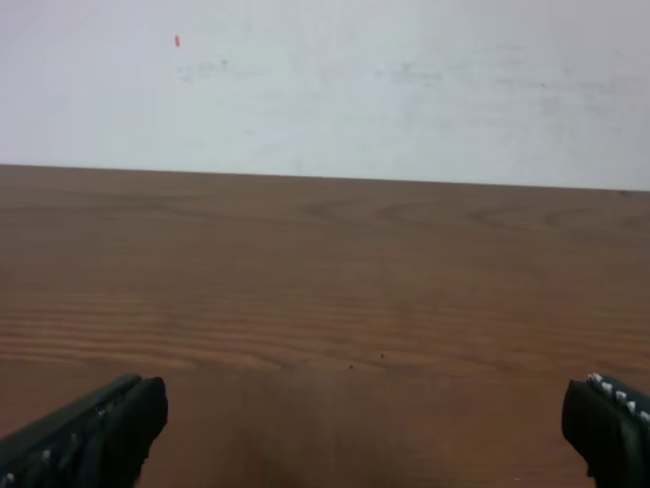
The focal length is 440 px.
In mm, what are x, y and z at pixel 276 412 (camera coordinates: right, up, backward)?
(-30, -110, -290)

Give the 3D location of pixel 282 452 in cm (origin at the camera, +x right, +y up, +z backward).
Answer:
(-2.5, -12.5, -26.6)

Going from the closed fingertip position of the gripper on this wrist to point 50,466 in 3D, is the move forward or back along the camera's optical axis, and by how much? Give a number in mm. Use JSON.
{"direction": "back", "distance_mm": 30}

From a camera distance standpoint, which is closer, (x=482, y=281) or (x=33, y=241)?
(x=482, y=281)

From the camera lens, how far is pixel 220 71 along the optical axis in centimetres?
54.8

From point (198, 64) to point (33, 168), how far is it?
275 mm

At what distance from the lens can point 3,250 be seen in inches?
17.94

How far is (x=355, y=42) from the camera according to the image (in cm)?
52.1

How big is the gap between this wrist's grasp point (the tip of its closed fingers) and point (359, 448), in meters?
0.195

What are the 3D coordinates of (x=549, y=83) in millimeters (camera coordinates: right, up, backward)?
(283, 203, -528)

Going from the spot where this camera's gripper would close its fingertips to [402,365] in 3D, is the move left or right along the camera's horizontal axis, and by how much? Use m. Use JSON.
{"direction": "right", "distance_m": 0.050}

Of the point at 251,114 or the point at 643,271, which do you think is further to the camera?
the point at 251,114

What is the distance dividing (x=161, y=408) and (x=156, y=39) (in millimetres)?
542

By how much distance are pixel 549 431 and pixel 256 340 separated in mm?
217

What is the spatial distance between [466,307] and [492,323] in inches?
1.09

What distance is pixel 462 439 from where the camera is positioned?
0.270m

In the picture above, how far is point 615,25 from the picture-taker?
1.611ft

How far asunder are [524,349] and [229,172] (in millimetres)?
441

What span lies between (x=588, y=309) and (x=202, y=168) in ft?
1.624

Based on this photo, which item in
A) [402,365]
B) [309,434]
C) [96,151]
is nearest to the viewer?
[309,434]

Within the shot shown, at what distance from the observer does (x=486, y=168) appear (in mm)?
590

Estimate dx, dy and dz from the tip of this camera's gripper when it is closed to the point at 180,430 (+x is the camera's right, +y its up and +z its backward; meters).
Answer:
(-0.097, -0.081, -0.185)

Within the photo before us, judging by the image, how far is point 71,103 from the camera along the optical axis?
1.906 ft

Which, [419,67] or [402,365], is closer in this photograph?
[402,365]

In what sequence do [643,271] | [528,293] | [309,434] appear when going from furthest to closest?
[643,271] → [528,293] → [309,434]

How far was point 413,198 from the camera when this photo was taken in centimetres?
56.3

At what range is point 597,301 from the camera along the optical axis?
38.4cm
